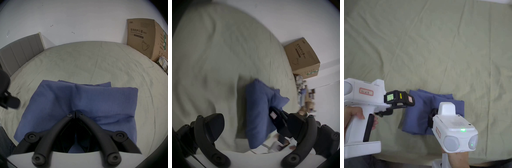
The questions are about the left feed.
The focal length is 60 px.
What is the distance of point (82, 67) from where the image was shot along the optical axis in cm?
25.0

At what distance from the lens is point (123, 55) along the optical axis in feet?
1.160

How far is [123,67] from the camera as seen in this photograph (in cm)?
24.2

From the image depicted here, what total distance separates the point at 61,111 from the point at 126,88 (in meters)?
0.145

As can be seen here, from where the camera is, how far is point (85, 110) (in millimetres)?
109

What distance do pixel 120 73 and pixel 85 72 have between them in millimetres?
133

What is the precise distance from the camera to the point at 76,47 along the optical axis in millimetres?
539

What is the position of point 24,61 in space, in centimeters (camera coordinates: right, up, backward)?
(-74.4, 29.6, -50.7)

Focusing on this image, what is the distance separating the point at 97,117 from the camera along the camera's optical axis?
10.4 centimetres

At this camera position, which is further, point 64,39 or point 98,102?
point 64,39

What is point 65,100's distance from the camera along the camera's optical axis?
4.65 inches

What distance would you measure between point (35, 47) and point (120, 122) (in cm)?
117.7

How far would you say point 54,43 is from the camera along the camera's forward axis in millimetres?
874

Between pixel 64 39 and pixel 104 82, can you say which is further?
pixel 64 39

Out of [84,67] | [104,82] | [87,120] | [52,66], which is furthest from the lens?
[52,66]

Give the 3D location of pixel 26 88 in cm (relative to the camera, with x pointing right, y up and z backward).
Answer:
(-24.5, -1.8, -19.0)

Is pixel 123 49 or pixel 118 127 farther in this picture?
pixel 123 49

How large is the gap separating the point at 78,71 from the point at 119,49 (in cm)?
49.0

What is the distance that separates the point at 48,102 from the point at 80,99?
6.5 cm

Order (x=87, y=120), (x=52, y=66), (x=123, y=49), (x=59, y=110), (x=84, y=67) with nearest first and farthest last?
(x=87, y=120), (x=59, y=110), (x=84, y=67), (x=52, y=66), (x=123, y=49)

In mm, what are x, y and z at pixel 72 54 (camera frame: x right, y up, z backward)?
(-78, 207, -391)

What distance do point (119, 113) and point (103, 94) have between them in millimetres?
50

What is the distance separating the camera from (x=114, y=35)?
74.9 cm
